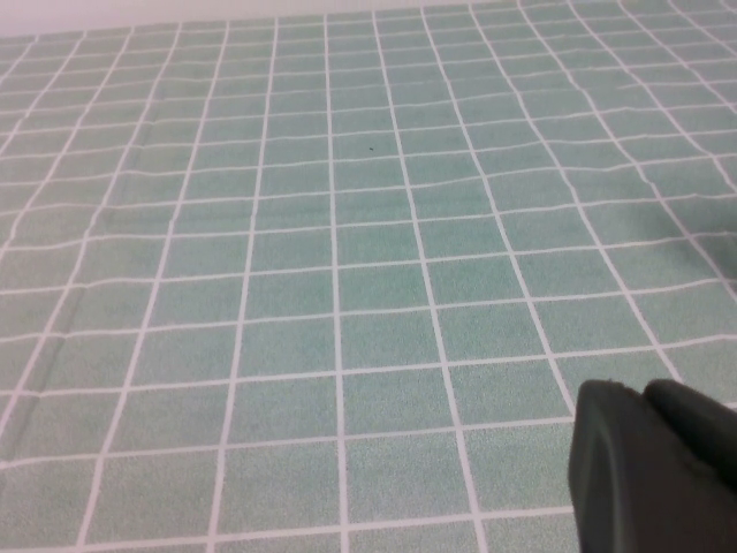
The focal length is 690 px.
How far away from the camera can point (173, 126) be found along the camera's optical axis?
0.51m

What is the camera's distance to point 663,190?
395 mm

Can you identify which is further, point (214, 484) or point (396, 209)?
point (396, 209)

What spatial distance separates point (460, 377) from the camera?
296mm

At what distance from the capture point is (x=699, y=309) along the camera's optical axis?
318 mm

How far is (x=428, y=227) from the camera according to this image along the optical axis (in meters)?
0.38

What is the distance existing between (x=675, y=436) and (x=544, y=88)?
1.509 feet

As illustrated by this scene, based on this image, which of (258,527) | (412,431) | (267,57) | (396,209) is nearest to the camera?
(258,527)

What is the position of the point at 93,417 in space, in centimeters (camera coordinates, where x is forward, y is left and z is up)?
(29.5, 11.4, -5.5)

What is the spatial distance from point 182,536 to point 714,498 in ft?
0.69

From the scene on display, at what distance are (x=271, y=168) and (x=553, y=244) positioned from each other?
0.617ft

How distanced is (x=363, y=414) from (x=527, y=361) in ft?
0.25

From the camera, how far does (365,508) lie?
0.824 ft

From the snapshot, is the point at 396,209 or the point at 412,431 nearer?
the point at 412,431

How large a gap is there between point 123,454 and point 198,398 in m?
0.04

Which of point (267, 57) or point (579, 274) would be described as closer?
point (579, 274)

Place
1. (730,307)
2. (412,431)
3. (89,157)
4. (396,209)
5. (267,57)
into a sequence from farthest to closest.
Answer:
(267,57) > (89,157) > (396,209) > (730,307) > (412,431)

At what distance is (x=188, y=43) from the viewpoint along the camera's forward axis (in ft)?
2.12

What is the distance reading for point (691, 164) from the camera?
415 mm

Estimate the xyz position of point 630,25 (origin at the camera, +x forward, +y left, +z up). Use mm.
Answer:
(597, -226, 222)

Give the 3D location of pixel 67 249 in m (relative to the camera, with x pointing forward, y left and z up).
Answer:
(0.394, 0.167, 0.021)

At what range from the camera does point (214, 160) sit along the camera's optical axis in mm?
462

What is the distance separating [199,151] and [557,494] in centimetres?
33.2
